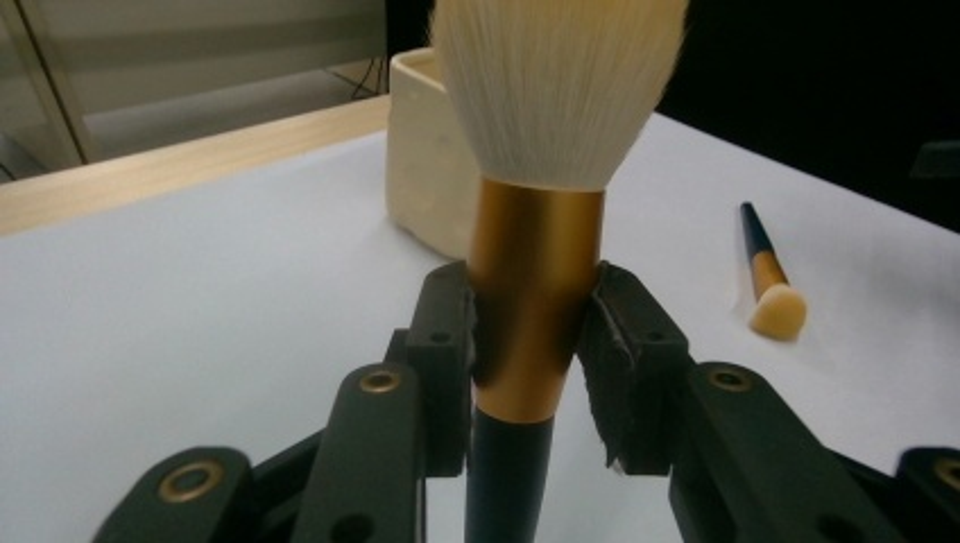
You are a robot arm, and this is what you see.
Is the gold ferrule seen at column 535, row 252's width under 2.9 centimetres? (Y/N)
Y
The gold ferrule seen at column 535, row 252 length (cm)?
4.1 centimetres
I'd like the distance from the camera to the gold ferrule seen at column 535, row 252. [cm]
8.0 centimetres
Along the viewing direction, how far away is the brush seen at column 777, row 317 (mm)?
306 millimetres
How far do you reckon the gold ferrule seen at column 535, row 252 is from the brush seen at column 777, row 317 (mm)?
289 millimetres
